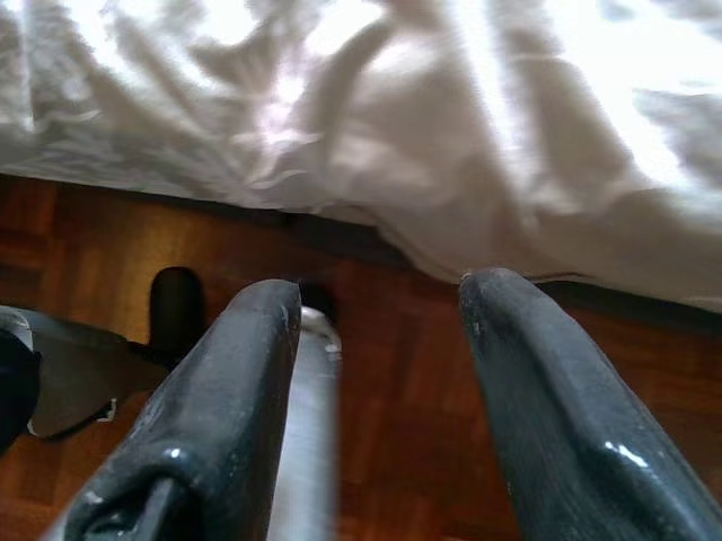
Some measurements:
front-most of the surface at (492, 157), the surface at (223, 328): The surface at (223, 328).
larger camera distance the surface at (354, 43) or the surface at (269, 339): The surface at (354, 43).
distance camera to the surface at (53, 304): 66.5 cm.
